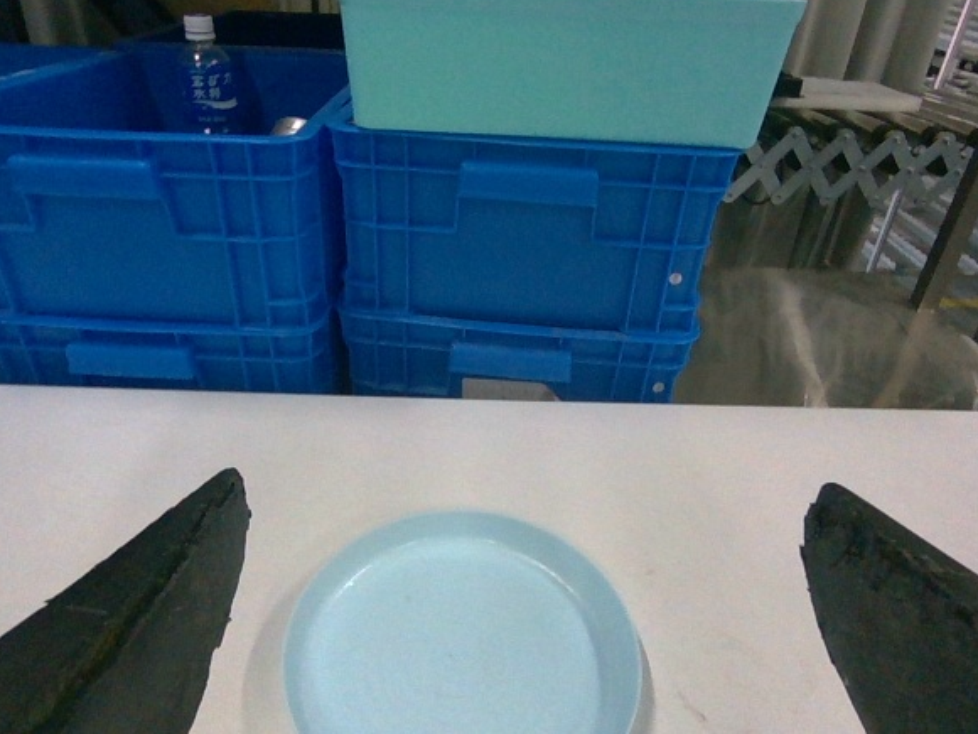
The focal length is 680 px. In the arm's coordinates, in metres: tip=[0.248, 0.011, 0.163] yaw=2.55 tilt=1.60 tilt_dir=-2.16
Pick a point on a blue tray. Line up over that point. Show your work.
Blue tray: pixel (462, 635)
Where the gripper would land: below the image
Offset right in the image ~ -0.004 m
Offset up in the image ~ 0.172 m
Image right, in the arm's axes = (cos(yaw), sin(yaw)) = (cos(2.55), sin(2.55)) = (-0.830, 0.558)
Image up, in the arm's axes = (-sin(yaw), cos(yaw)) = (-0.558, -0.830)
Move = offset right * image right + offset up * image up = -0.004 * (-0.830, 0.558) + 0.172 * (-0.558, -0.830) = (-0.093, -0.145) m
Target = tip + move = (0.248, 0.011) + (-0.093, -0.145) = (0.155, -0.134) m
Distance to move = sqrt((-0.093)**2 + (-0.145)**2) = 0.172 m
Lined up to begin with (within 0.02 m)? 0.172 >= 0.02, so no
